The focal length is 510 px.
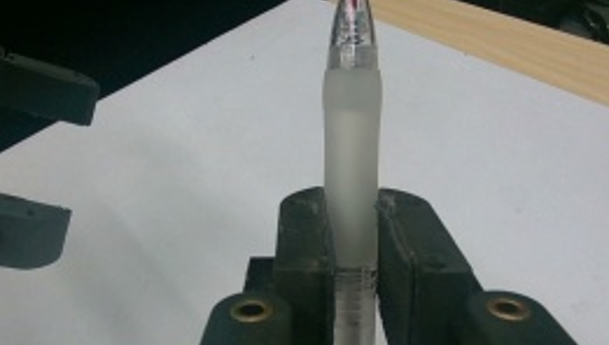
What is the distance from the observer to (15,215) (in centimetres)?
15.4

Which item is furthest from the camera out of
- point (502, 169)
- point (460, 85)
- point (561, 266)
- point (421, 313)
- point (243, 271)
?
point (460, 85)

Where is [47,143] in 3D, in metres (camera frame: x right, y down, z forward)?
(-0.203, -0.023, 0.404)

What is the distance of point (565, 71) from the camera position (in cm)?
38.8

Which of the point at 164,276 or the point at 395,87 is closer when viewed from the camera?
the point at 164,276

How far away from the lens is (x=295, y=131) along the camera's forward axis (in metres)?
0.360

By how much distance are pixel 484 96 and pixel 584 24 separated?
1351 mm

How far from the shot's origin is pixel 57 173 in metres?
0.372

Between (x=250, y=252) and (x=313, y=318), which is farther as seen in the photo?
(x=250, y=252)

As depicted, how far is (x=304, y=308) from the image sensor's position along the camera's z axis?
0.075 meters

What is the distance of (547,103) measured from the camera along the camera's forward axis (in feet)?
1.100

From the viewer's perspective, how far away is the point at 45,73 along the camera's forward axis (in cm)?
23.6

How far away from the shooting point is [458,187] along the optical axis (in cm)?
29.6

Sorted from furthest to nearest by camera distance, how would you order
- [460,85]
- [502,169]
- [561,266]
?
[460,85] → [502,169] → [561,266]

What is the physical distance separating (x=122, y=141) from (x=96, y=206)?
6.8 cm

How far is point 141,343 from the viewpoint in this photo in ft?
0.836

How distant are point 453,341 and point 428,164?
0.813 ft

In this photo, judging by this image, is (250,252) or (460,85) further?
(460,85)

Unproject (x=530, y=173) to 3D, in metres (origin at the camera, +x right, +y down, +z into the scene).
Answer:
(0.131, 0.001, 0.293)

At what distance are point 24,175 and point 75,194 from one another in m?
0.057

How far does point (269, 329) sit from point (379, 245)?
34mm

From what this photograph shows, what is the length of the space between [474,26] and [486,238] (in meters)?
0.256

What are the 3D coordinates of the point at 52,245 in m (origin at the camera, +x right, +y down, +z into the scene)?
(-0.081, 0.024, 0.161)
